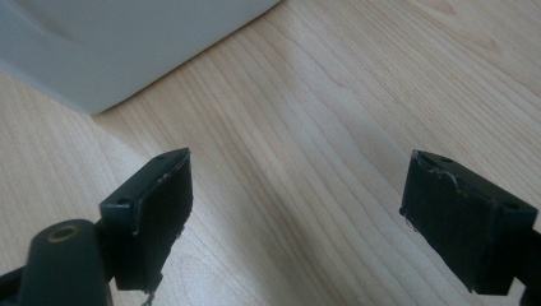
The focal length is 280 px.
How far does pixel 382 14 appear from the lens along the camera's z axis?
18.2cm

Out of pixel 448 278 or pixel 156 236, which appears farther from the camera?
pixel 448 278

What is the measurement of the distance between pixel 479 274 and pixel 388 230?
7.6 cm

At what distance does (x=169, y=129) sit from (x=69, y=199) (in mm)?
67

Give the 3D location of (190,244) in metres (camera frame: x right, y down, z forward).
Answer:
(-0.041, 0.047, 0.144)

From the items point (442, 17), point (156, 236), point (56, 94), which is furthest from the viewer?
point (442, 17)

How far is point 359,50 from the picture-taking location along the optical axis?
0.175 m

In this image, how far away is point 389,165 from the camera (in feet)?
0.502

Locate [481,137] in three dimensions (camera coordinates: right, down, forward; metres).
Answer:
(0.121, -0.009, 0.156)

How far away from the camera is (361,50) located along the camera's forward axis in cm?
17.5

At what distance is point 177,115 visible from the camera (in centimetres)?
16.6

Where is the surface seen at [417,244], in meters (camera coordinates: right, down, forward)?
(0.076, 0.046, 0.141)

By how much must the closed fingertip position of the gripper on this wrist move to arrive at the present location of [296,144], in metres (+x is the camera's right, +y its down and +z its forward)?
(0.007, -0.013, 0.046)

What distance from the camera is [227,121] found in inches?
6.43

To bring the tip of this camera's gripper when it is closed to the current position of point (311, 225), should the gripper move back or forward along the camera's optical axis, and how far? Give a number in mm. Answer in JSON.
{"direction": "forward", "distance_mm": 33}

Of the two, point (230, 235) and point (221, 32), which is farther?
point (221, 32)

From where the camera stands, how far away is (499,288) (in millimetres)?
69

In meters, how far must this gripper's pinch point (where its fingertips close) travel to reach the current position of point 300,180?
0.041

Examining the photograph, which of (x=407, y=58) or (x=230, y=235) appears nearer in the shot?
(x=230, y=235)

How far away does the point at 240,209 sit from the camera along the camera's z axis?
0.149m

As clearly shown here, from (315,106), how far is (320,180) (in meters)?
0.045

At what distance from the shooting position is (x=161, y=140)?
0.162m

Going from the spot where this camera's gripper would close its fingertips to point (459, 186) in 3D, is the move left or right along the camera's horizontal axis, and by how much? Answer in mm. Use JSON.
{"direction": "right", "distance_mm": 41}

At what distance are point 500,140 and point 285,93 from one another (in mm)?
125

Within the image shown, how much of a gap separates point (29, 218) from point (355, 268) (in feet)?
0.579

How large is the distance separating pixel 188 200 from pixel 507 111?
0.183 m

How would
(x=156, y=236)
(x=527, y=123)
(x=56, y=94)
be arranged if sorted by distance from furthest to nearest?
(x=527, y=123), (x=56, y=94), (x=156, y=236)
